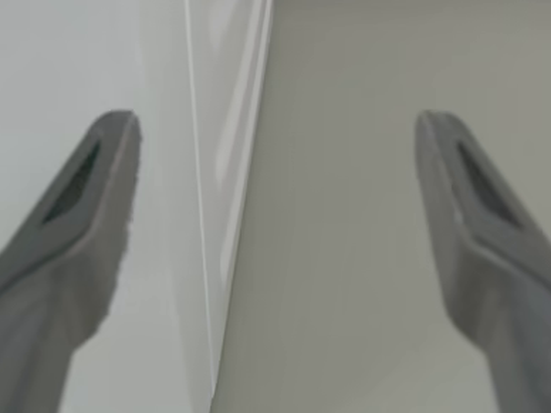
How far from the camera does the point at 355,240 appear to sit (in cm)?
59.5

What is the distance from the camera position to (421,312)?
1.815ft

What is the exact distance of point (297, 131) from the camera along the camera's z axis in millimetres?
673

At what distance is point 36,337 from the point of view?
0.08 meters

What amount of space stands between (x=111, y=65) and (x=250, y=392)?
36.5 centimetres

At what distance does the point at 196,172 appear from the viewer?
28.3 cm

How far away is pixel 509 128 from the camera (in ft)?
2.21

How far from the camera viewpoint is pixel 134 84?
0.20 metres

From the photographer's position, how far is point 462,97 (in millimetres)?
699

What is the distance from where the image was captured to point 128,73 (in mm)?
192

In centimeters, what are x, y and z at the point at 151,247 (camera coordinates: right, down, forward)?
(-4.6, 1.4, 26.1)

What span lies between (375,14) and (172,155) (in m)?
0.60

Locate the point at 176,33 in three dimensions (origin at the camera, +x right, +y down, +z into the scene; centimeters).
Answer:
(-3.2, -5.6, 22.3)

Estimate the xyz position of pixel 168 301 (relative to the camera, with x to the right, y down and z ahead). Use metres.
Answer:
(-0.044, 0.037, 0.293)
